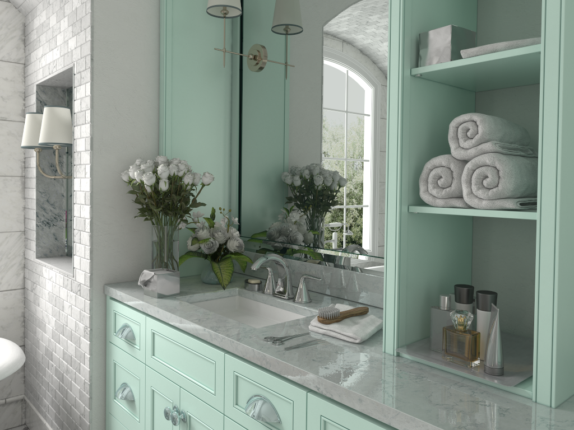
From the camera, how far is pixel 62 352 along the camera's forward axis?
8.99 feet

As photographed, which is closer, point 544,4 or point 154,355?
point 544,4

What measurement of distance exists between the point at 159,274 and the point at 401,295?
1.15m

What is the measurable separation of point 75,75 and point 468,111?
1.94 meters

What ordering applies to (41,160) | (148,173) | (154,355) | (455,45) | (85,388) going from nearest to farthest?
1. (455,45)
2. (154,355)
3. (148,173)
4. (85,388)
5. (41,160)

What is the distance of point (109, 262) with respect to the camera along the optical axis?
248 centimetres

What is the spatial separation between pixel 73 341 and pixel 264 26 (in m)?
1.95

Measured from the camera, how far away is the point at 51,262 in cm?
298

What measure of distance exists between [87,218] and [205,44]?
1.13 metres

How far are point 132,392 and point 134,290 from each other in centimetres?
46

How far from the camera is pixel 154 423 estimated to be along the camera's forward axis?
2.08 m

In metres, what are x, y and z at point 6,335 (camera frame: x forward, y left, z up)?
(3.27, 1.85, -0.93)

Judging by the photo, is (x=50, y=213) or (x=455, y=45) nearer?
(x=455, y=45)

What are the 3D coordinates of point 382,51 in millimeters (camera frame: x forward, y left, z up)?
(2069, -396, 594)

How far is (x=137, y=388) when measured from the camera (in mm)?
2214

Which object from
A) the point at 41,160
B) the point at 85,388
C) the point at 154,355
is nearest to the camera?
the point at 154,355

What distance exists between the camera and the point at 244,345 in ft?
5.20

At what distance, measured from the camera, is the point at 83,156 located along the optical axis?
2479 mm

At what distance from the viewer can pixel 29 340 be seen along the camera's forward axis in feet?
10.7

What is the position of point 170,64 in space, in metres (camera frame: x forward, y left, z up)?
(2.61, 0.61, 0.68)

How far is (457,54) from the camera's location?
1424 millimetres

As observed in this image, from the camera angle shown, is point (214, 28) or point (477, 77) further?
point (214, 28)

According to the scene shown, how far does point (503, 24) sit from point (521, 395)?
118 centimetres
